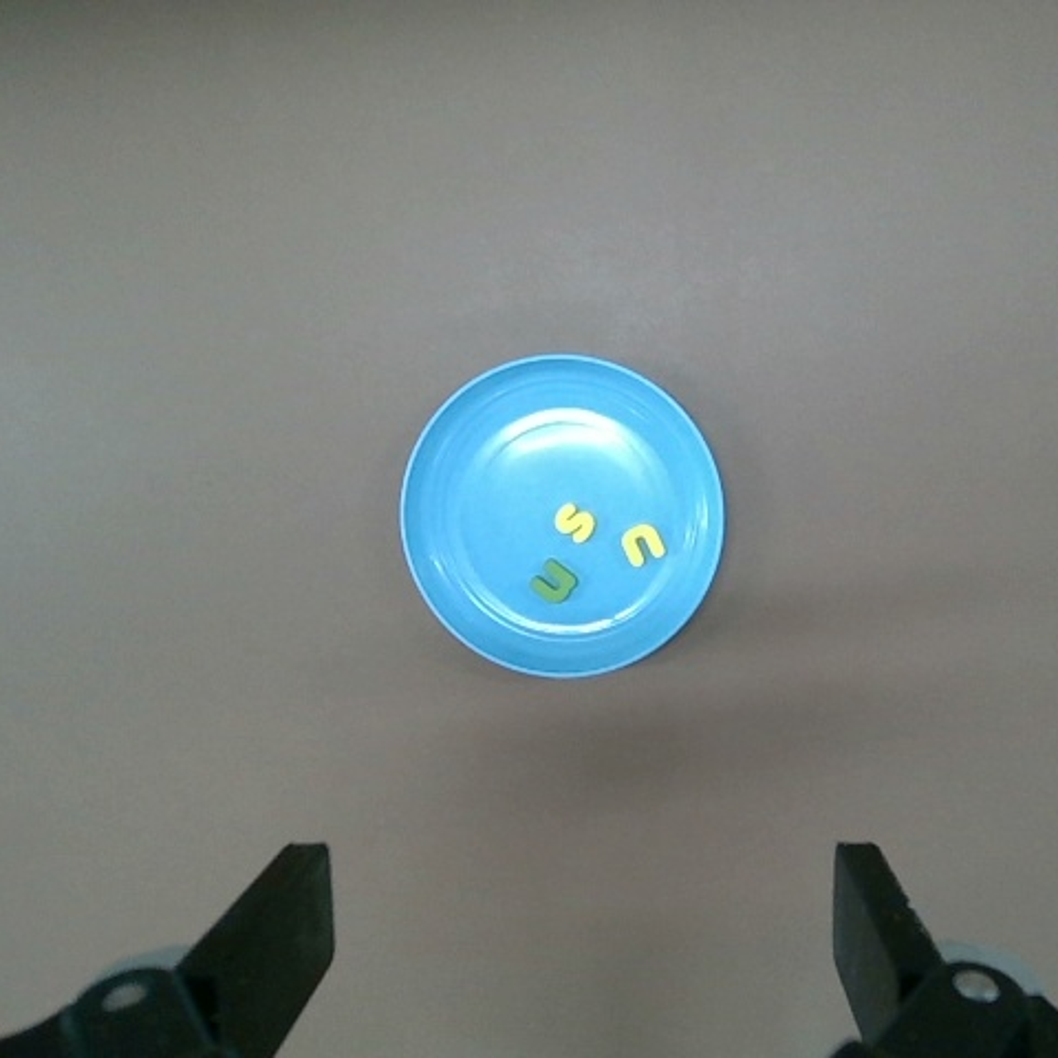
Question: Let me know whether the blue plate @ <560, 512> exceeds 10 centimetres in width. Reply YES or NO.
Answer: YES

